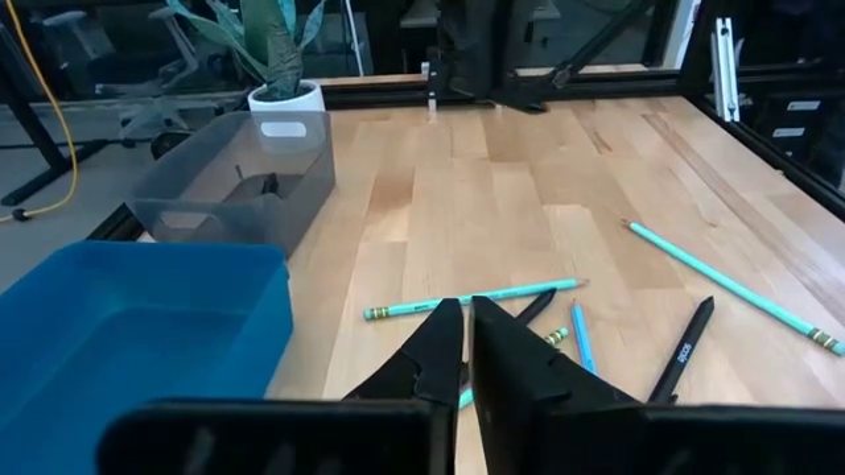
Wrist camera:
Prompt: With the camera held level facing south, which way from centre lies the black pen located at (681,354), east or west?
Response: West

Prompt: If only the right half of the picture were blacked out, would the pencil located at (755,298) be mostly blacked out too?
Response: Yes

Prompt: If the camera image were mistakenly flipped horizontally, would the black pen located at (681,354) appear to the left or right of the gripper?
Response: Left

